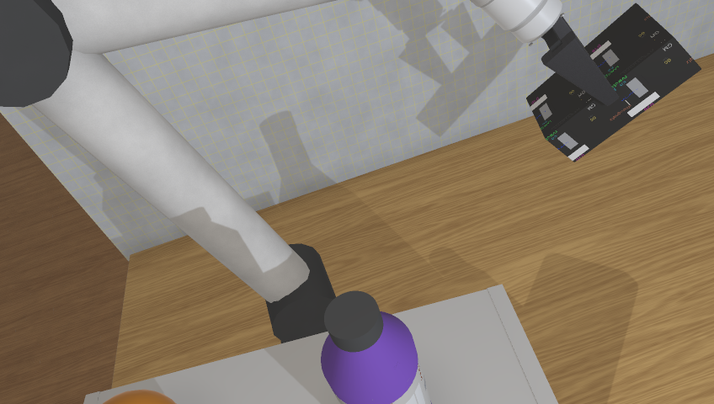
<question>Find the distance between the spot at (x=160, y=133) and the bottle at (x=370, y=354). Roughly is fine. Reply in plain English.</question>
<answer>The spot at (x=160, y=133) and the bottle at (x=370, y=354) sit about 30 centimetres from each other.</answer>
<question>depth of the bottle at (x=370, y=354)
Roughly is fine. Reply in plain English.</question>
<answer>In camera coordinates, the bottle at (x=370, y=354) has a depth of 26 centimetres.</answer>
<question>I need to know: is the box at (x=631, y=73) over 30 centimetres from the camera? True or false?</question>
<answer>True.</answer>
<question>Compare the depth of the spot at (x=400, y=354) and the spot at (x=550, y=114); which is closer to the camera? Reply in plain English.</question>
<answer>In this photo, of the spot at (x=400, y=354) and the spot at (x=550, y=114), the one closer to the camera is the spot at (x=400, y=354).</answer>
